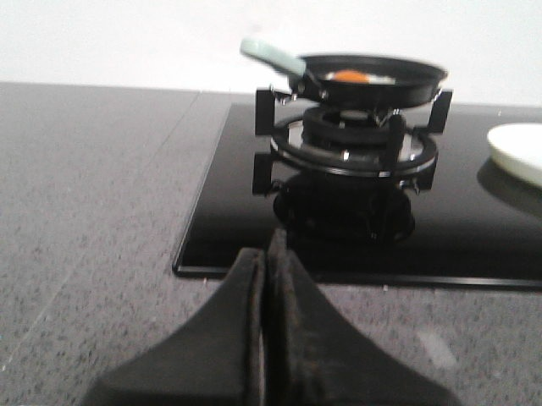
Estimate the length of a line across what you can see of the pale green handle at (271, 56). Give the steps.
Actual span ~ 5.9 cm
Opposite edges: (241, 42), (304, 72)
Span in the image = sqrt((304 - 241)**2 + (72 - 42)**2) = 70 px
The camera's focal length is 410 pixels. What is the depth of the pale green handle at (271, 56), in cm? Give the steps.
Depth = focal length * actual span / span in the image = 410 * 5.9 / 70 = 34.6 cm
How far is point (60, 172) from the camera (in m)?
0.379
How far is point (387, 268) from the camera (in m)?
0.258
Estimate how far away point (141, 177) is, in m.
0.377
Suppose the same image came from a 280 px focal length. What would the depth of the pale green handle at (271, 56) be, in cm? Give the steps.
Depth = focal length * actual span / span in the image = 280 * 5.9 / 70 = 23.6 cm
